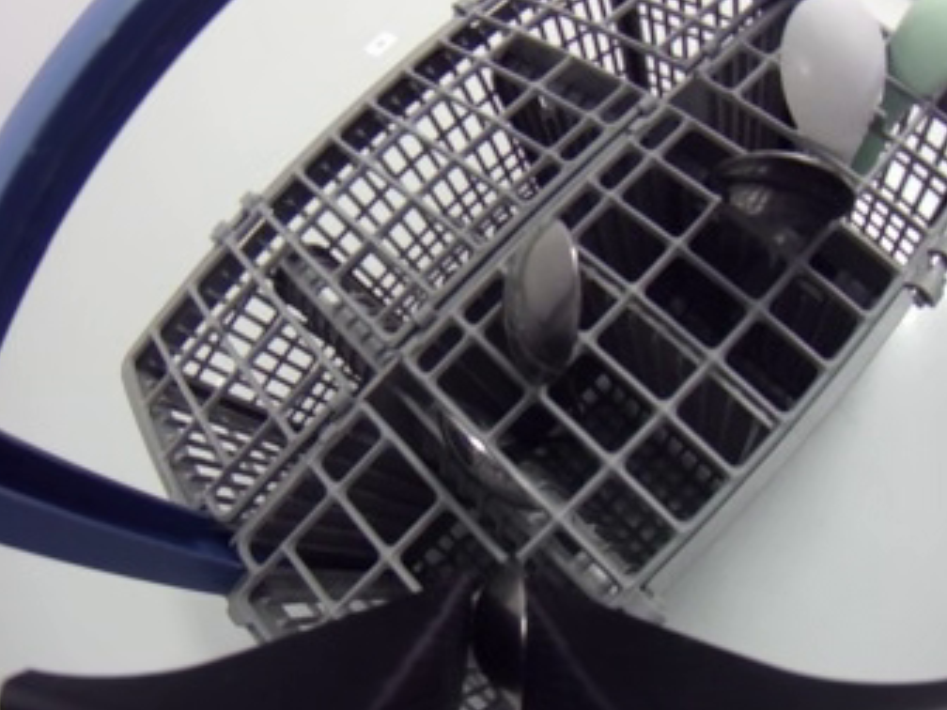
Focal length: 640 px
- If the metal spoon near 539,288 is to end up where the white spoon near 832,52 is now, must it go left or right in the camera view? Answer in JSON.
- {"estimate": "right"}
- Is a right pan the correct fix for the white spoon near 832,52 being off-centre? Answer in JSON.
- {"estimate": "yes"}
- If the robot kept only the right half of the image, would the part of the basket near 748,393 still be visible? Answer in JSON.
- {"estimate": "yes"}
